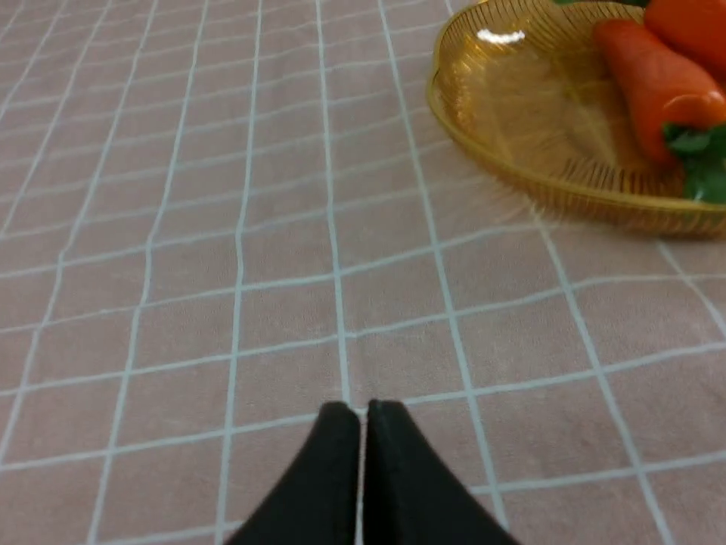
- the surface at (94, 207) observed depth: 0.380 meters
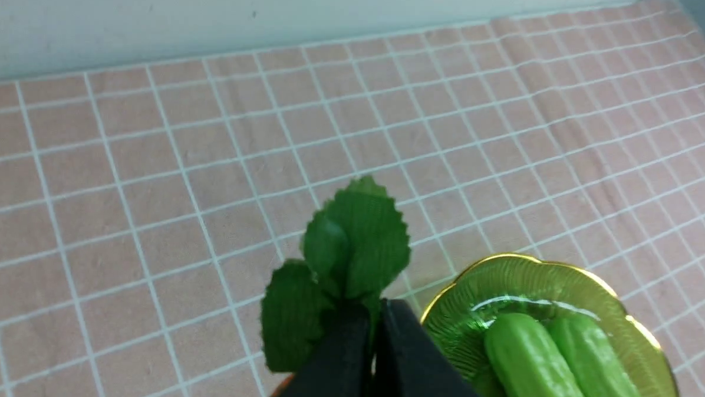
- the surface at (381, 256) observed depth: 0.112 meters
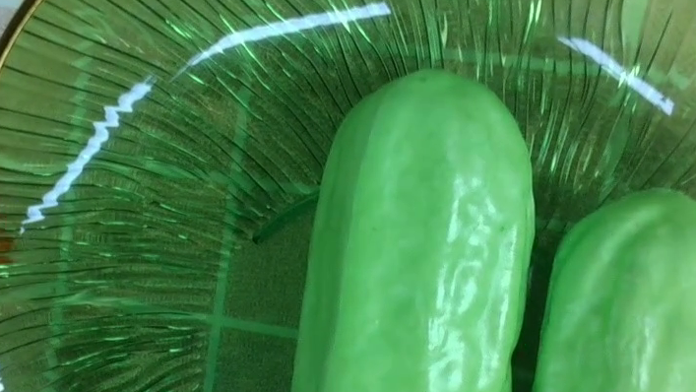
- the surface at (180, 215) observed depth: 0.239 meters
